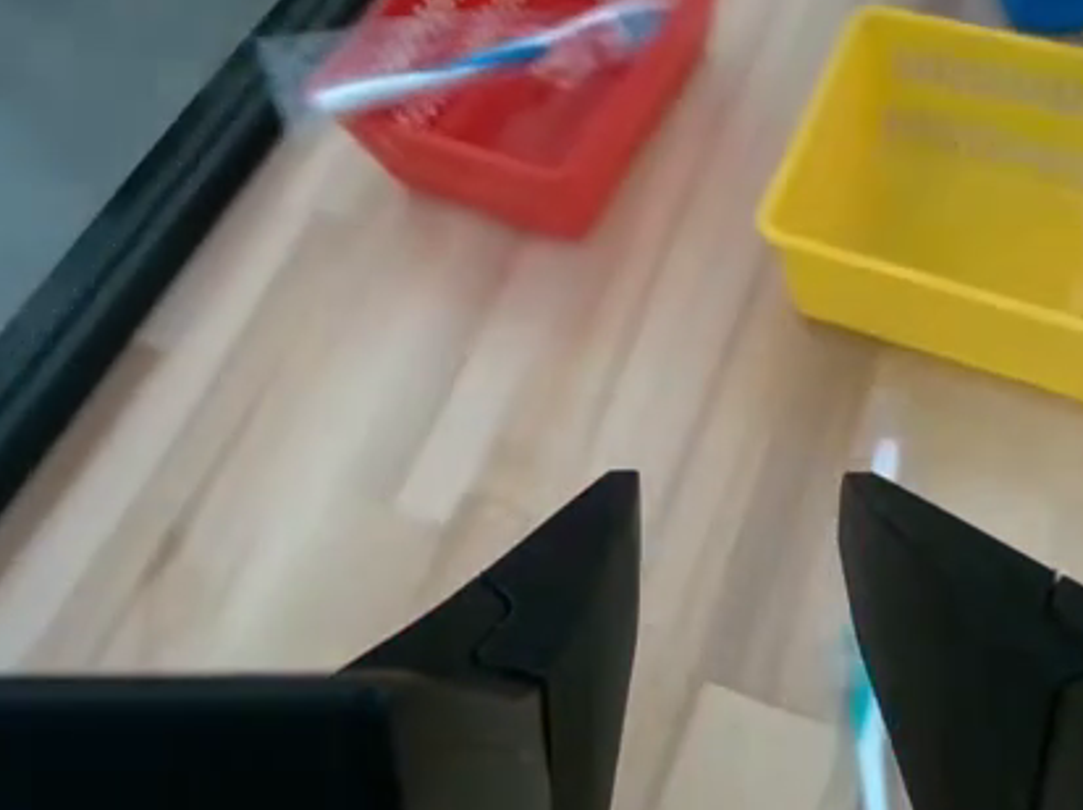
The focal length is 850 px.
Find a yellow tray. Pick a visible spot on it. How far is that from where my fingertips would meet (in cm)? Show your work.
Where the fingertips would meet: at (746, 518), depth ≈ 11.0 cm
Yellow tray: at (1037, 213), depth ≈ 32.0 cm
Ahead = object depth - fingertip depth = 32.0 - 11.0 = 21.0 cm
Right of the fingertips ≈ 13.0 cm
Down from the fingertips ≈ -7.8 cm
Straight-line distance = √(ahead² + right² + down²) = √(21.0² + 13.0² + (-7.8)²) = 25.9 cm
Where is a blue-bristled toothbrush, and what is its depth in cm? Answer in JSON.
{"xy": [628, 19], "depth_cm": 35.0}
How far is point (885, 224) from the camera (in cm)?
32.2
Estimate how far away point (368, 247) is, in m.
0.340
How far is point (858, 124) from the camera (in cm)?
31.8
